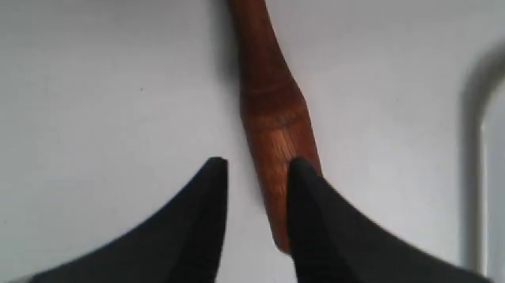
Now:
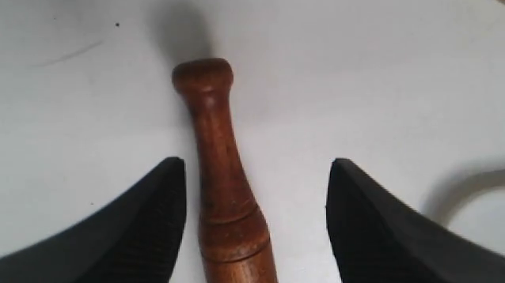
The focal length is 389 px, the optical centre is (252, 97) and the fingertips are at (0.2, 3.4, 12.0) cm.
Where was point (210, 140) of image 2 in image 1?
[243, 13]
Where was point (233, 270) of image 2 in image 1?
[275, 138]
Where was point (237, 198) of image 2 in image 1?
[273, 70]
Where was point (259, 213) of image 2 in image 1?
[296, 86]
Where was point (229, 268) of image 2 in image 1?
[271, 135]
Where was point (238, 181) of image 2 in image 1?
[273, 54]
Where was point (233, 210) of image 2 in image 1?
[270, 80]
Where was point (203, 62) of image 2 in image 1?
out of view
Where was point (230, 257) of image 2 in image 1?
[271, 125]
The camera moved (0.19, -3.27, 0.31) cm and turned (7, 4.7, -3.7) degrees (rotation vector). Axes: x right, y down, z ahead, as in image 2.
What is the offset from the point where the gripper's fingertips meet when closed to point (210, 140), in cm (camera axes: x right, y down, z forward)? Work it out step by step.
Match in image 1: (243, 13)
Lens distortion: small
Without the rotation = (243, 13) rotated by (-7, -4.7, 3.7) degrees = (215, 60)
Disparity in y = 60 - 140 = -80 px
Pixels from centre = 60 - 97 = -37 px
Depth = (focal length * move down - pixels from centre * move ahead) / disparity = (389 * (-3.27) - (-37) * 0.31) / (-80) = (-1272.03 - (-11.47)) / (-80) = -1260.56 / (-80) = 15.8 cm
Right of the camera = (x - centre x) * depth / focal length = (210 - 252) * 15.8 / 389 = -1.7 cm
Down from the camera = (y - centre y) * depth / focal length = (140 - 97) * 15.8 / 389 = 1.7 cm
Offset = (right, down, depth) - fingertips = (-1.7, 1.7, 15.8) - (0.2, 3.4, 12.0) = (-1.9, -1.7, 3.8) cm
Between the fingers? no
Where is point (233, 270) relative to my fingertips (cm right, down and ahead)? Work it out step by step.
Match in image 1: (275, 138)
Lens distortion: small
Without the rotation = (275, 138) rotated by (-7, -4.7, 3.7) degrees = (239, 187)
Disparity in y = 187 - 270 = -83 px
Pixels from centre = 187 - 97 = 90 px
Depth = (focal length * move down - pixels from centre * move ahead) / disparity = (389 * (-3.27) - 90 * 0.31) / (-83) = (-1272.03 - 27.9) / (-83) = -1299.93 / (-83) = 15.7 cm
Right of the camera = (x - centre x) * depth / focal length = (233 - 252) * 15.7 / 389 = -0.8 cm
Down from the camera = (y - centre y) * depth / focal length = (270 - 97) * 15.7 / 389 = 7.0 cm
Offset = (right, down, depth) - fingertips = (-0.8, 7.0, 15.7) - (0.2, 3.4, 12.0) = (-1.0, 3.6, 3.7) cm
Between the fingers? no
